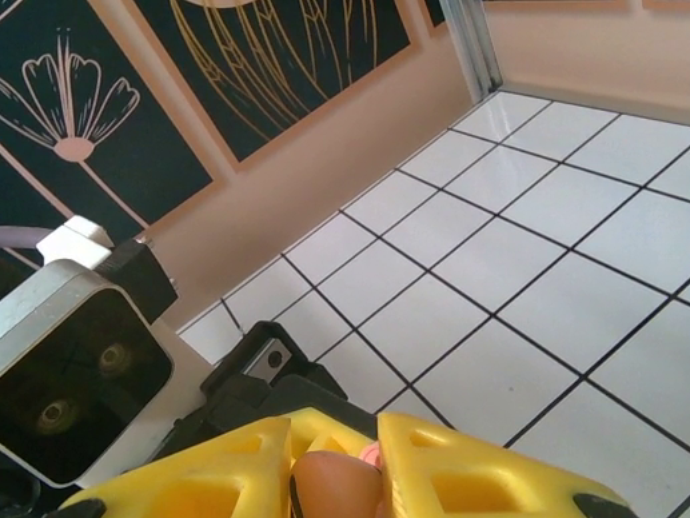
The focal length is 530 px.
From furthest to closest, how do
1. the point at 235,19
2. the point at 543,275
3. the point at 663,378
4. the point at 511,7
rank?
the point at 511,7 → the point at 235,19 → the point at 543,275 → the point at 663,378

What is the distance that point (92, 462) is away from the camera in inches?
5.09

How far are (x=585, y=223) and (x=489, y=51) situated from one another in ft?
1.310

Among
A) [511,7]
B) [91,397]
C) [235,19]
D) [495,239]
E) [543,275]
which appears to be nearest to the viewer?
[91,397]

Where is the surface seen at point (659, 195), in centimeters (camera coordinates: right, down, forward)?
(29.8, -6.0, 50.6)

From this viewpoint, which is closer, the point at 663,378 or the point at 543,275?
the point at 663,378

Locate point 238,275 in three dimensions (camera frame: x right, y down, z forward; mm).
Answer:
(-148, 23, 723)

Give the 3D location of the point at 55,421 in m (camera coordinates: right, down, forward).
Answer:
(-0.067, 0.037, 0.119)

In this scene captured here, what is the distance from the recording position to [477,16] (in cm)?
77.0

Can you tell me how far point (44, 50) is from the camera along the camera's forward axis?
55.8 centimetres

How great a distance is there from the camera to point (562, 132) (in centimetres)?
64.1

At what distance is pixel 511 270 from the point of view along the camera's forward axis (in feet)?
1.697

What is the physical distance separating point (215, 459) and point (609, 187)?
557mm

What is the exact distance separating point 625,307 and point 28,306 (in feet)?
1.443

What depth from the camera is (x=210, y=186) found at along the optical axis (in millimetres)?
708

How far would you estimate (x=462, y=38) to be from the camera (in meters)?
0.789

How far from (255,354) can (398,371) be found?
0.327 metres

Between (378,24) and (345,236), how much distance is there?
0.309 m

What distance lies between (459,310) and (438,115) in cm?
42.5

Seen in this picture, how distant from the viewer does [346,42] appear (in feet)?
2.366

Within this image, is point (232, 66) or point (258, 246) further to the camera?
point (258, 246)

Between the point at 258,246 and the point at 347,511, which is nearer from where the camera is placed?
the point at 347,511

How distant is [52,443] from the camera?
119mm
